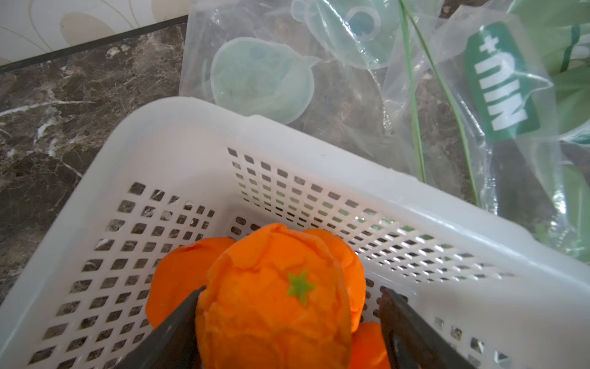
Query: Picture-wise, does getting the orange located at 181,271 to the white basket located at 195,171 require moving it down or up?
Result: Up.
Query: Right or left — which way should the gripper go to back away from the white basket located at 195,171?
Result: Right.
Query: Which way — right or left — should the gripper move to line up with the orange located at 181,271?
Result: Left.
